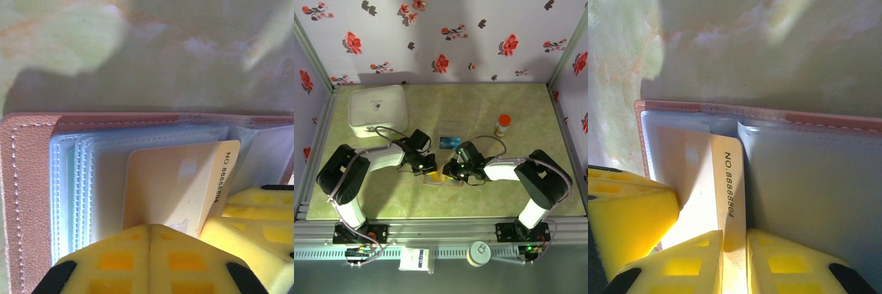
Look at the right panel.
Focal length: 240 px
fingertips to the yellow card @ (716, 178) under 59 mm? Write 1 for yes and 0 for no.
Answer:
1
